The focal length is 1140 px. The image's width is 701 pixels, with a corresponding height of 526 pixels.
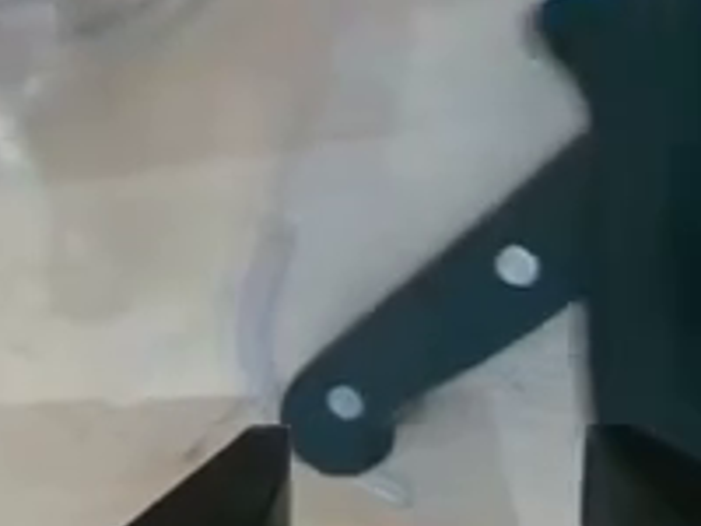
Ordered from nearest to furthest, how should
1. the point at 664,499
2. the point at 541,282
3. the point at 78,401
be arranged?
the point at 664,499 → the point at 541,282 → the point at 78,401

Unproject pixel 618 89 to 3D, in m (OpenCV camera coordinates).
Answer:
(0.033, -0.022, 0.143)

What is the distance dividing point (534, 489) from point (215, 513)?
12.6 cm

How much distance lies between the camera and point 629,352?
15.3 cm

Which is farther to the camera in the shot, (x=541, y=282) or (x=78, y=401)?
(x=78, y=401)

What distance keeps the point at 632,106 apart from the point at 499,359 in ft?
0.200

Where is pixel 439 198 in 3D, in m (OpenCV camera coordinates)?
(0.014, -0.010, 0.185)

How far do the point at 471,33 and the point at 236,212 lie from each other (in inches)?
2.17

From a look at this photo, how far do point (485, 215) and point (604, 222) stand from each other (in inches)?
0.86

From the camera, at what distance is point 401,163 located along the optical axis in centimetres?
18.5

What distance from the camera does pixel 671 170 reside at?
14.3 centimetres

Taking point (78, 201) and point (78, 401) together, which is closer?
point (78, 201)

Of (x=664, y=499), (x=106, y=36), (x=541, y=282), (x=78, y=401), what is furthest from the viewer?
(x=78, y=401)

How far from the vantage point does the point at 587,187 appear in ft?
0.495

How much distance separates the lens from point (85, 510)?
0.819 feet

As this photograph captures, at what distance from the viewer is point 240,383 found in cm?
21.7

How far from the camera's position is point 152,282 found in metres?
0.216

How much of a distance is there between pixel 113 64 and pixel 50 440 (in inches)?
3.53

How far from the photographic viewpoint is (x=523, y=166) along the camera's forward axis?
0.579 feet

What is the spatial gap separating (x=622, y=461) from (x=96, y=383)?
0.516 feet

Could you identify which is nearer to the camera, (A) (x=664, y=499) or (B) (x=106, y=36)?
(A) (x=664, y=499)

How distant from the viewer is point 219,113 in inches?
7.70

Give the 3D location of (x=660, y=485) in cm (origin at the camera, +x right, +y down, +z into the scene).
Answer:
(2.4, 1.7, 8.9)
